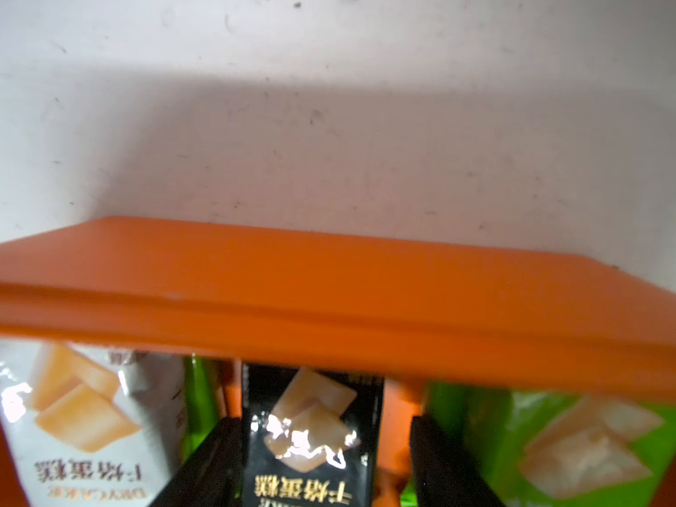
What is the fingertip distance to the green packet at (574, 457)?

6.5 cm.

How far away from the fingertips is the black packet at (311, 413)?

1.4 cm.

In 3D, how far are the fingertips from the white packet at (91, 407)?

6.5 cm.

